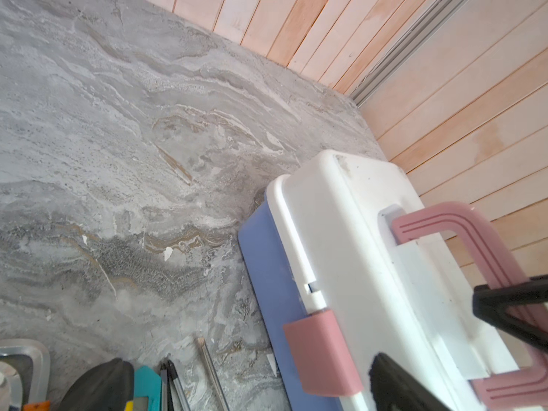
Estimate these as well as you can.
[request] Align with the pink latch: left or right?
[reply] right
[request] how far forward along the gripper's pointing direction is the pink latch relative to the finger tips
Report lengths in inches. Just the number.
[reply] 2
